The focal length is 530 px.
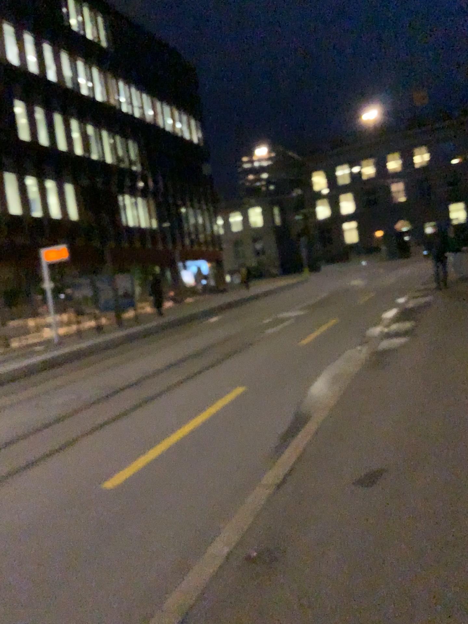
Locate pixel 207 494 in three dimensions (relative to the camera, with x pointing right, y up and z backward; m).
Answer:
(-0.19, -1.38, -3.83)

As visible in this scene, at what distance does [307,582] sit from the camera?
244 centimetres

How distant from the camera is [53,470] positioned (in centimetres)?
477

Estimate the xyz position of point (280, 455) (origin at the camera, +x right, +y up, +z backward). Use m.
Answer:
(0.38, -1.19, -4.18)

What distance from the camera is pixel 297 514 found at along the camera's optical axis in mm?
3113

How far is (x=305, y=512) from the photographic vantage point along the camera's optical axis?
3.13 meters

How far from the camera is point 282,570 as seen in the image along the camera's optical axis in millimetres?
2570

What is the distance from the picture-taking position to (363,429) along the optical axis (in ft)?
14.4

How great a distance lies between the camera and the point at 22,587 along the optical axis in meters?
2.96

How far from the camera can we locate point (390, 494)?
316 cm

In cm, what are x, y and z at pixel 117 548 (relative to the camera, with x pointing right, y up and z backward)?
(-72, -150, -326)

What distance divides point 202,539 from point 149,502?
766mm

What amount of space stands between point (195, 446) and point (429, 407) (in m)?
2.13

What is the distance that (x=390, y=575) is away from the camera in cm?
240
